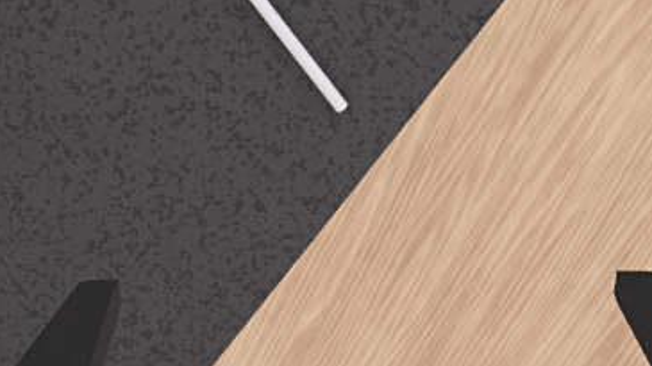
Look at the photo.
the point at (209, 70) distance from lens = 48.1 centimetres.
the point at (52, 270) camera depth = 52.9 centimetres.
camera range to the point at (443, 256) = 52.7 centimetres.
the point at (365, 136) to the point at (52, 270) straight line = 18.2 centimetres.
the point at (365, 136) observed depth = 49.7 centimetres.
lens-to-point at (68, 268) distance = 52.8 centimetres.
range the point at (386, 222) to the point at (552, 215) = 8.6 centimetres.
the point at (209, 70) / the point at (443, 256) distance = 15.7 centimetres.
